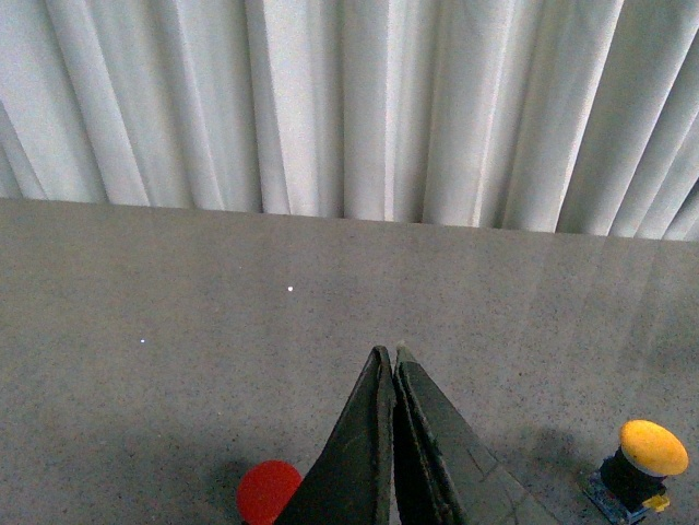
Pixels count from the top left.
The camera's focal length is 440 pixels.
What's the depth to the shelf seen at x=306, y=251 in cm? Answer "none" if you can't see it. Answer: none
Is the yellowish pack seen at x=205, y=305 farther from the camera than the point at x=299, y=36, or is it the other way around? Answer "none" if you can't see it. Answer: none
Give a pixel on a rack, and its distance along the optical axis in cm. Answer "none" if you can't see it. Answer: none
